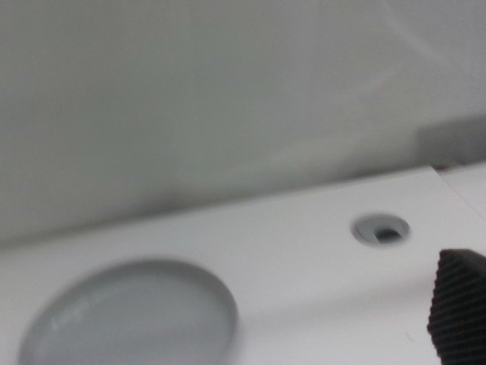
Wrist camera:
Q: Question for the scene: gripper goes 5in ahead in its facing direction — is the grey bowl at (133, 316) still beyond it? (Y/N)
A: Y
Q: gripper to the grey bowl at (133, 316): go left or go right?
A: left
